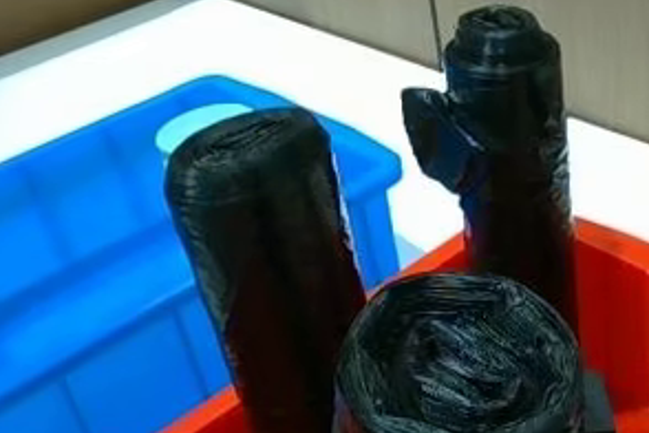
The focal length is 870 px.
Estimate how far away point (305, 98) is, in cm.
62.0
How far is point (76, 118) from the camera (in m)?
0.643
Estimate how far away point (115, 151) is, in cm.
46.4
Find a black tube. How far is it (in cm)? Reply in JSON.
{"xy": [250, 180], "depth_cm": 21.2}
